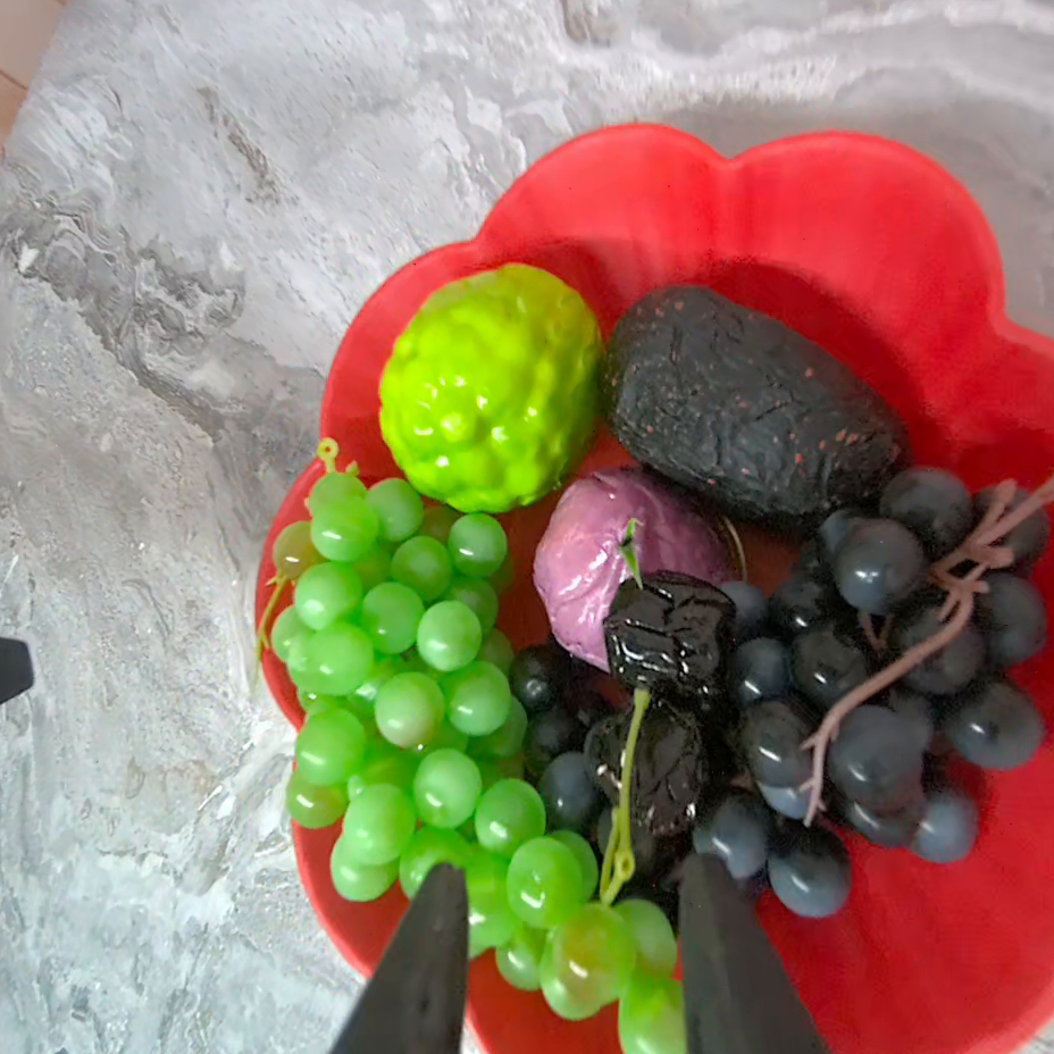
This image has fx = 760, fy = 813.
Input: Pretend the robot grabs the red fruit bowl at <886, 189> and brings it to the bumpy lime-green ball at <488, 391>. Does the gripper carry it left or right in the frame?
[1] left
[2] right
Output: [1]
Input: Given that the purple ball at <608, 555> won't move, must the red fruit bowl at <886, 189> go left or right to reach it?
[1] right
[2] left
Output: [2]
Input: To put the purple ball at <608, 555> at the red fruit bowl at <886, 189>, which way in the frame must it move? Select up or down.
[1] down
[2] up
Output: [2]
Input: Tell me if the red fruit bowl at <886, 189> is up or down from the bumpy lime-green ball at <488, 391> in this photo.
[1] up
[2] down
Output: [1]
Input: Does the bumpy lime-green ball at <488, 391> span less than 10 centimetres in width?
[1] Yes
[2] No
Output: [1]
